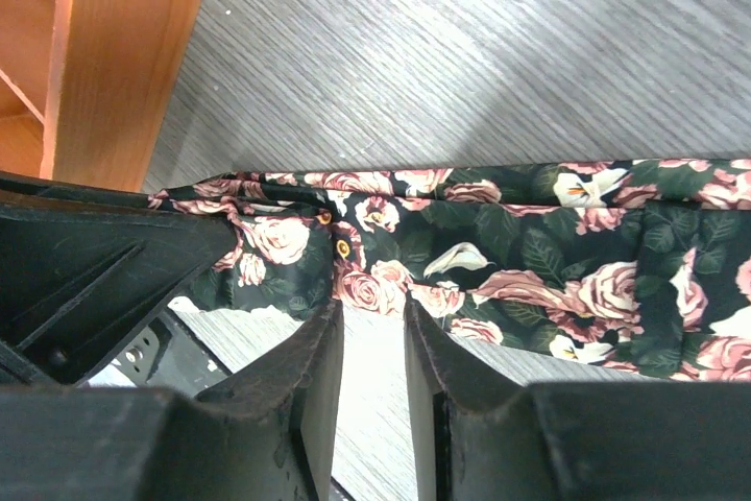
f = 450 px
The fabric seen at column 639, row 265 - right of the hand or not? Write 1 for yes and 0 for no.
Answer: 1
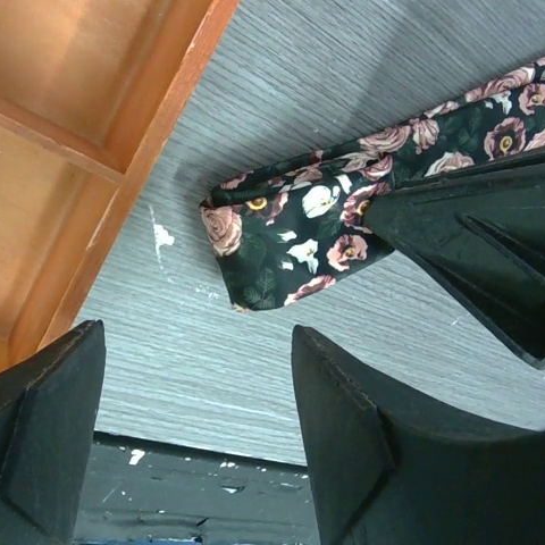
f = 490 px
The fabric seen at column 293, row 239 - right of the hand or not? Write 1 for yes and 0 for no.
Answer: 1
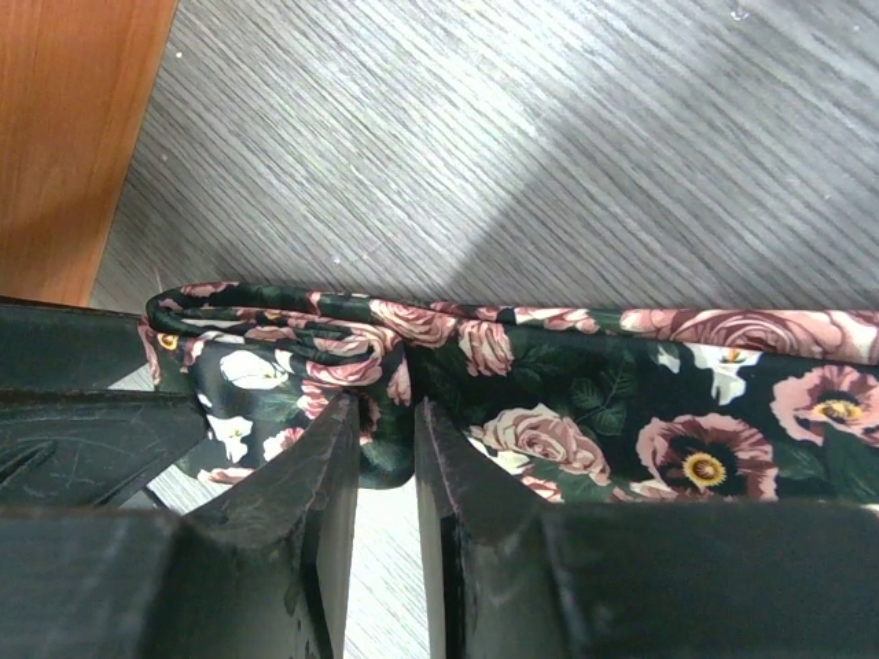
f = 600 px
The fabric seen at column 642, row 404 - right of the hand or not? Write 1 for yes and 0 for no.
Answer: 1
